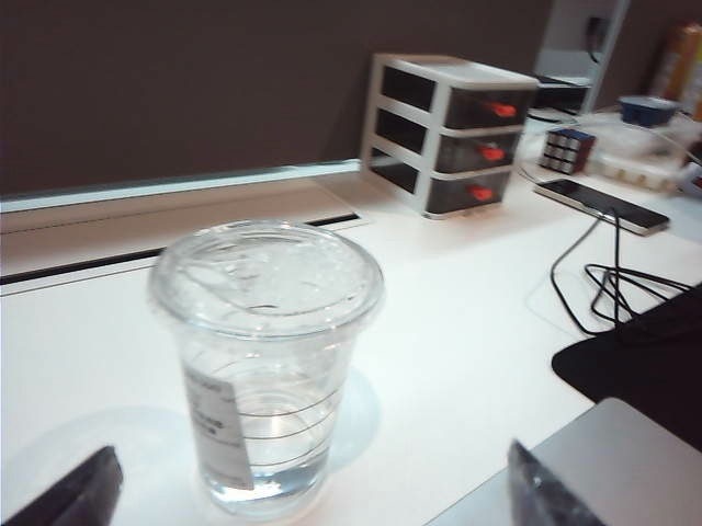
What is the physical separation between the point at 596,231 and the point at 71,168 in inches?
23.12

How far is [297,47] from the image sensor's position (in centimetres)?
56.2

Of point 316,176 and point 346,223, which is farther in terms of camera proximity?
point 316,176

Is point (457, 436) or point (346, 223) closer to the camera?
point (457, 436)

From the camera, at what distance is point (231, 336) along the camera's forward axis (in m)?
0.173

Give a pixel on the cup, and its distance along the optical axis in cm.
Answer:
(263, 355), 18.1 cm

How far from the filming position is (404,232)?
546mm

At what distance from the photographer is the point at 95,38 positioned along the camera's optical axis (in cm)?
45.2

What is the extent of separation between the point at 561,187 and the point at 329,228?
0.370m

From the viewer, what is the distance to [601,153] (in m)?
0.805

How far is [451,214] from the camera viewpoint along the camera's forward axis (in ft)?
1.960

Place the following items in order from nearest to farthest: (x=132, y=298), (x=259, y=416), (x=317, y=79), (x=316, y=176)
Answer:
(x=259, y=416) → (x=132, y=298) → (x=317, y=79) → (x=316, y=176)

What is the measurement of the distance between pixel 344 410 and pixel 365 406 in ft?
0.047

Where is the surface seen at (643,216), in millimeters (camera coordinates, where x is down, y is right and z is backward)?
(-62, 366, -648)

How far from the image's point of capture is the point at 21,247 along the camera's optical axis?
0.430m

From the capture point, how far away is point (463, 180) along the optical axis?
0.580 m

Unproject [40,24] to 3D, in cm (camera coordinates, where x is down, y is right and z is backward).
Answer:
(-20.5, -27.3, -42.3)

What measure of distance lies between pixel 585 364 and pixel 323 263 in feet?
0.803
